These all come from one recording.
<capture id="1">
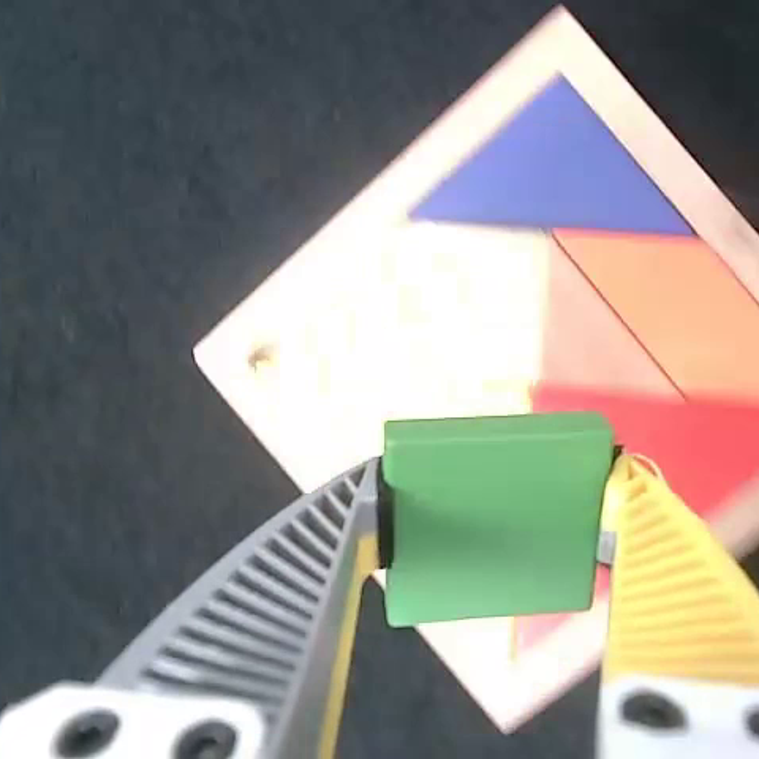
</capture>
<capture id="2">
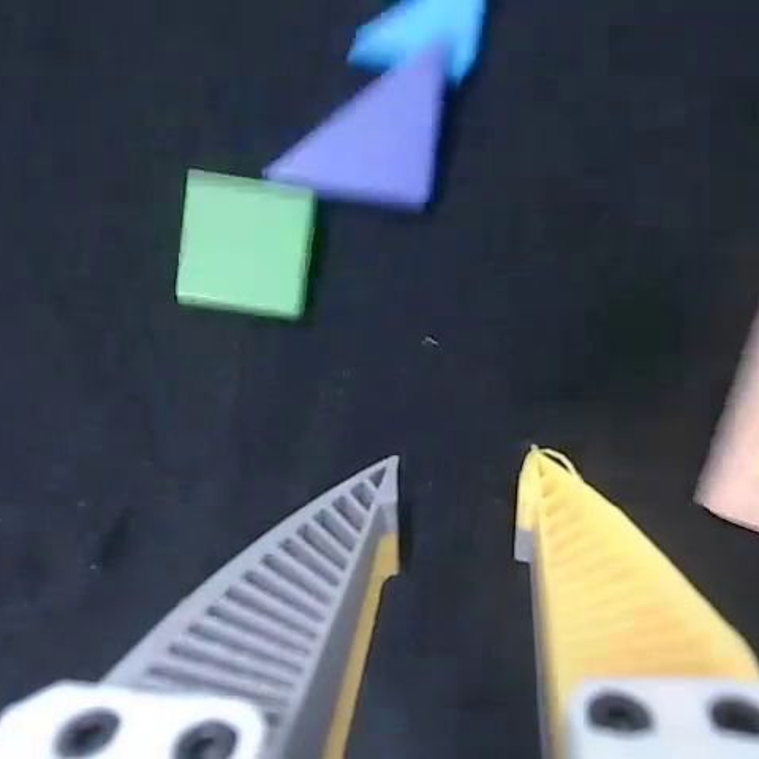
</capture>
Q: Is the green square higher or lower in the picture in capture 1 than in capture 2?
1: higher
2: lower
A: 2
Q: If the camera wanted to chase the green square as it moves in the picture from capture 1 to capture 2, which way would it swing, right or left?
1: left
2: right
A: 1
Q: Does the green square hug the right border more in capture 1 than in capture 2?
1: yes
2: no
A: 1
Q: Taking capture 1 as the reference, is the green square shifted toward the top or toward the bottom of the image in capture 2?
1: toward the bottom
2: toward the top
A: 2
